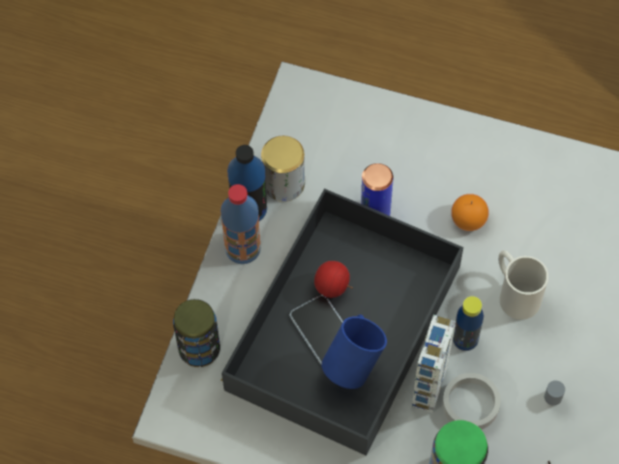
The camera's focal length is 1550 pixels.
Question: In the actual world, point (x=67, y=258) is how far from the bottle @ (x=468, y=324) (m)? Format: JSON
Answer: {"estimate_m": 1.19}

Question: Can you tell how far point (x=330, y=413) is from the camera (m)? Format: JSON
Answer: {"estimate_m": 2.54}

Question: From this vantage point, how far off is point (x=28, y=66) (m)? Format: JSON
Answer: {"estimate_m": 3.63}

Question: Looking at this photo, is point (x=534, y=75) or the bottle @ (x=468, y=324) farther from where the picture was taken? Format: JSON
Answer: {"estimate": "point (x=534, y=75)"}

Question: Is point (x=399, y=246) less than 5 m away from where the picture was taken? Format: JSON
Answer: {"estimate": true}

